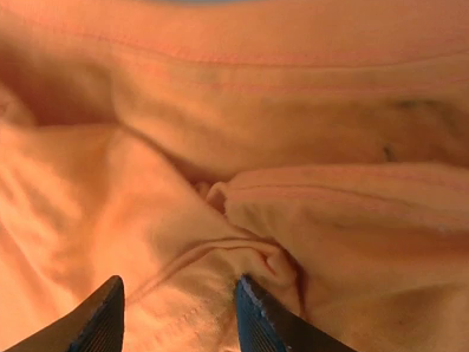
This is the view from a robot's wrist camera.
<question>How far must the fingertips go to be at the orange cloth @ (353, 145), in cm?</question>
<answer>It measures 6.9 centimeters.</answer>
